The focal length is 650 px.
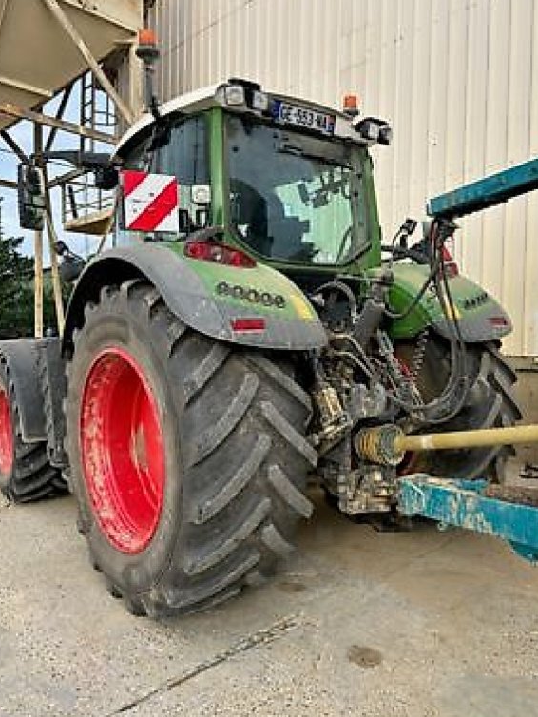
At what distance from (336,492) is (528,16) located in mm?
4404

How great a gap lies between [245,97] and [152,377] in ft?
4.05

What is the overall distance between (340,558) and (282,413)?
123 centimetres

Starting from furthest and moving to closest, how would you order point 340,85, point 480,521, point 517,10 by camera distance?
point 340,85
point 517,10
point 480,521

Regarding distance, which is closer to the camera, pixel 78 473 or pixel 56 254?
pixel 78 473

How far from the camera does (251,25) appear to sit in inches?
305

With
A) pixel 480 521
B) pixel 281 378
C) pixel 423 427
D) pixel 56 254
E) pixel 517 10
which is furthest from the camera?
pixel 517 10

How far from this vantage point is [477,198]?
2.27 m

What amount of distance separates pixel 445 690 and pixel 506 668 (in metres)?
0.27

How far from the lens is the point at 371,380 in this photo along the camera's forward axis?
105 inches

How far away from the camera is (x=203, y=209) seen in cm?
285

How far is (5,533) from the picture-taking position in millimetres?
3621

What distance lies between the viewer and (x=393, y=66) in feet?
20.3

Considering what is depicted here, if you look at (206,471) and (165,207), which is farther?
(165,207)

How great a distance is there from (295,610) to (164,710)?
782 mm

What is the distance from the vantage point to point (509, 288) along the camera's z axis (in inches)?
210

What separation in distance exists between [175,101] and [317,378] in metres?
1.48

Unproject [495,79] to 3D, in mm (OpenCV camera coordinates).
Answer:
(1854, -2282, 5321)

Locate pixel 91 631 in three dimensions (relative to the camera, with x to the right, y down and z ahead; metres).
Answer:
(-0.67, 1.04, 2.47)

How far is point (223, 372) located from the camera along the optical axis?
225 centimetres

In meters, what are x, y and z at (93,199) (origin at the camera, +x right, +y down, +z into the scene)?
(-2.30, -2.09, 8.55)

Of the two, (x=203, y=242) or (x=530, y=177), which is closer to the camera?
(x=530, y=177)

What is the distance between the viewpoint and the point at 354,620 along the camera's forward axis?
2532 mm
